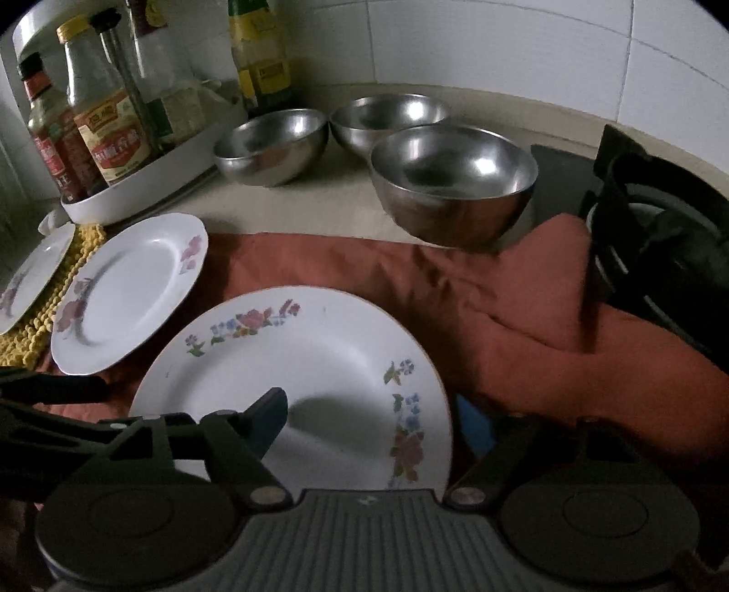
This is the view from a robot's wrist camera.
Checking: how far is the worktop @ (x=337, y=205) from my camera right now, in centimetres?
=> 27.1 cm
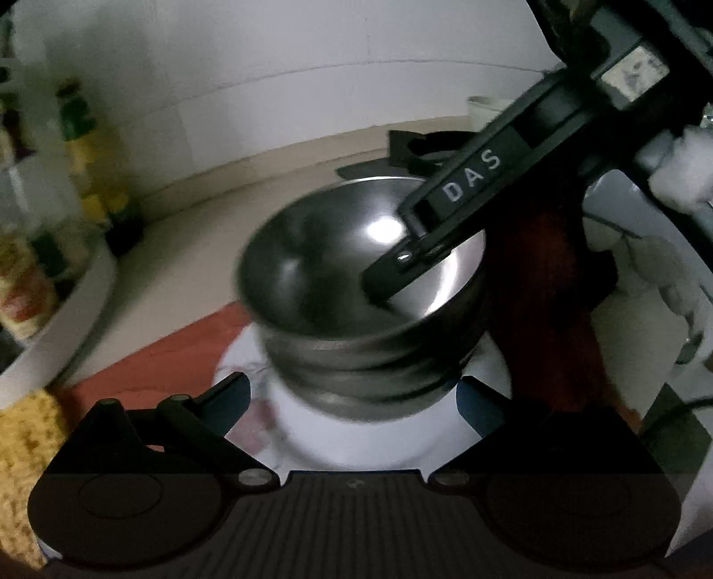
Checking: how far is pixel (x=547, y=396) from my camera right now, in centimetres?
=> 18.6 cm
